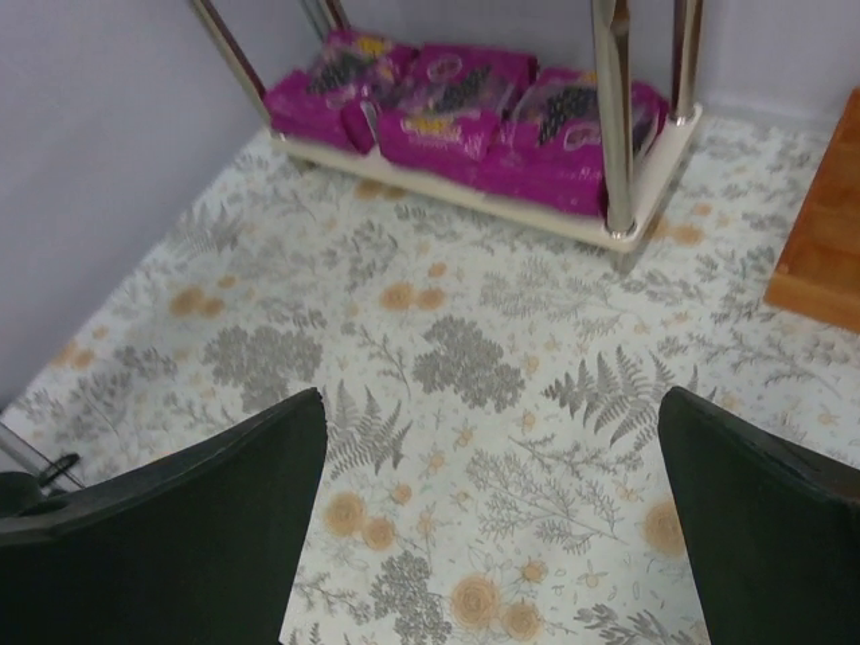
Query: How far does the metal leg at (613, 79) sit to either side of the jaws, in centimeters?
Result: 8.4 cm right
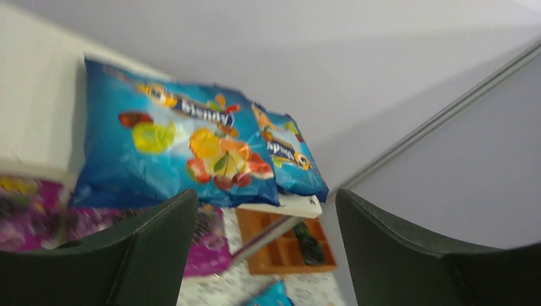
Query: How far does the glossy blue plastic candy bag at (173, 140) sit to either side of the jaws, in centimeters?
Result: 9.4 cm left
